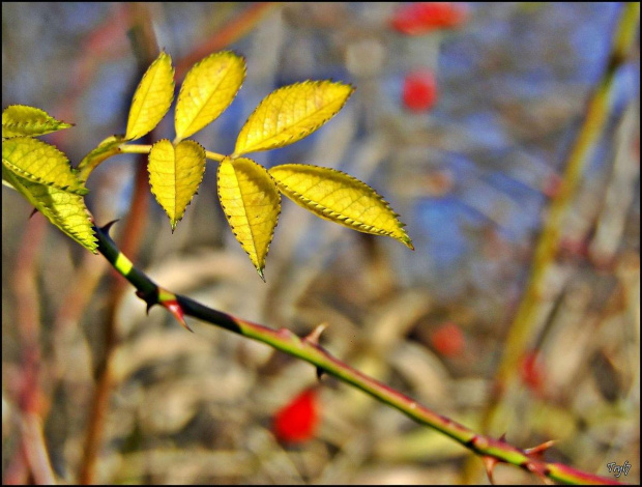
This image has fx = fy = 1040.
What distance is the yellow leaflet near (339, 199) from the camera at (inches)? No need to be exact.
7 inches
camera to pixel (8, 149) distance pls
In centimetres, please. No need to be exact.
17 centimetres
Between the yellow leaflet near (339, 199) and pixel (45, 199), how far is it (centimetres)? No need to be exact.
5 centimetres
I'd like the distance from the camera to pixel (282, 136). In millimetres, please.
180 millimetres
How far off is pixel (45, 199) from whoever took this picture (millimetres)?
167 millimetres
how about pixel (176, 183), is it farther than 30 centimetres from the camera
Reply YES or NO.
NO
